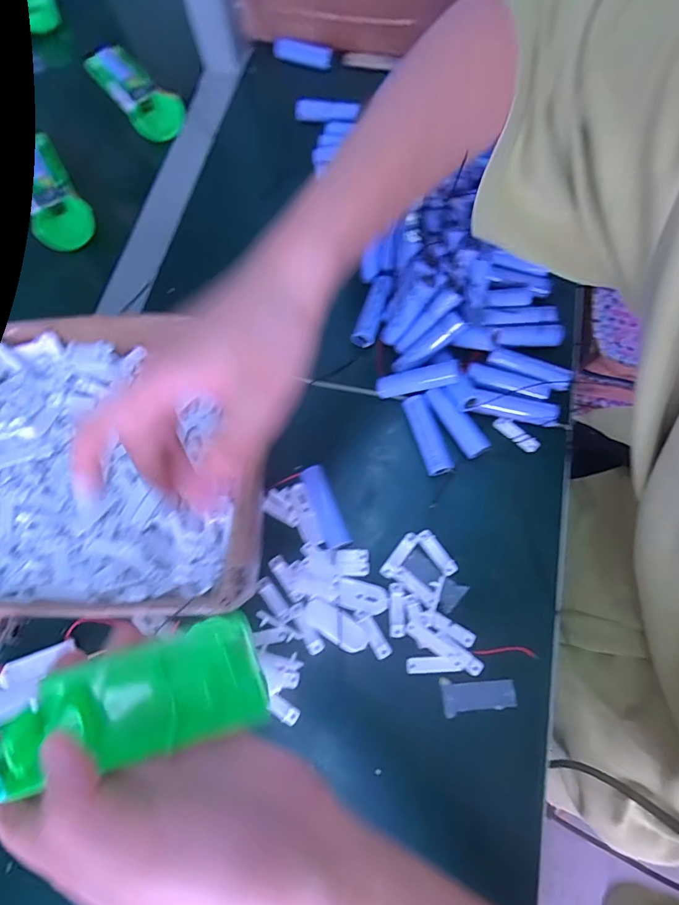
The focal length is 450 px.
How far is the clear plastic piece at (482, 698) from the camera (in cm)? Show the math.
Edges: (441, 699), (514, 687)
True size: about 5.1 cm
Apparent size = sqrt((514 - 441)^2 + (699 - 687)^2) = 74 px
Distance = focal length * true size / apparent size = 450 * 5.1 / 74 = 31.0 cm
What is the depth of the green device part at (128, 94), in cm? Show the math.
Edges: (101, 48), (176, 136)
True size: about 13.0 cm
Apparent size = sqrt((176 - 101)^2 + (136 - 48)^2) = 116 px
Distance = focal length * true size / apparent size = 450 * 13.0 / 116 = 50.4 cm
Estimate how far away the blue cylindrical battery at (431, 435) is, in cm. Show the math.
Edges: (412, 396), (443, 474)
True size: about 6.8 cm
Apparent size = sqrt((443 - 412)^2 + (474 - 396)^2) = 84 px
Distance = focal length * true size / apparent size = 450 * 6.8 / 84 = 36.4 cm
